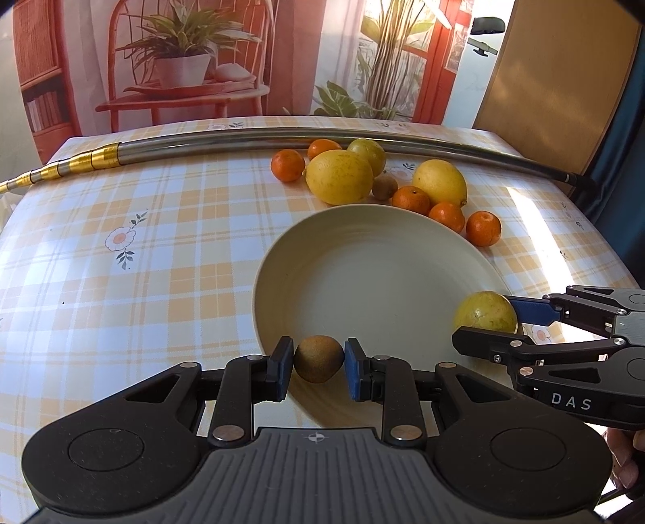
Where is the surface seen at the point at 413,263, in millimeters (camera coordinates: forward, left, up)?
(244, -81, 7)

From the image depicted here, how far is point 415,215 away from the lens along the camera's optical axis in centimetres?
25.1

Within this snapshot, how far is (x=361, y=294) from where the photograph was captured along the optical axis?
0.719 ft

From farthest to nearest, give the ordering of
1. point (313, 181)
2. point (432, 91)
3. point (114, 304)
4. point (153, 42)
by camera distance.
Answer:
point (432, 91)
point (153, 42)
point (313, 181)
point (114, 304)

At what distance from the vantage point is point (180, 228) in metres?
0.246

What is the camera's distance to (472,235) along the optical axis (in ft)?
0.895

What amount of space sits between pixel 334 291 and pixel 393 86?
27.52 inches

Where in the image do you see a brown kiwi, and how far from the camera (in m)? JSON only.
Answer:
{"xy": [318, 358], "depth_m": 0.139}

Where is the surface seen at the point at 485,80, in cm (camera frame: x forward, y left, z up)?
(82.9, -63.5, 72.4)

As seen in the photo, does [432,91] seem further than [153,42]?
Yes

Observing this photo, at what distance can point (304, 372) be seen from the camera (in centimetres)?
13.9

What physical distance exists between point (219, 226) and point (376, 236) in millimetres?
137

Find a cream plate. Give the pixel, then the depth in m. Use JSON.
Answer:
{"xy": [374, 274], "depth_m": 0.232}

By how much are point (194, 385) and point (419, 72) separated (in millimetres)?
842

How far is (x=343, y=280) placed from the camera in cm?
22.5

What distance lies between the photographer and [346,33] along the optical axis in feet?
1.801

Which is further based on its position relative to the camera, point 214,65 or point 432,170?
point 214,65

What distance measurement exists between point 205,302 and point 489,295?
198 millimetres

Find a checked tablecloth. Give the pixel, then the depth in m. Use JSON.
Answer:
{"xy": [161, 250], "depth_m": 0.228}

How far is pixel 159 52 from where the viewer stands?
496 mm
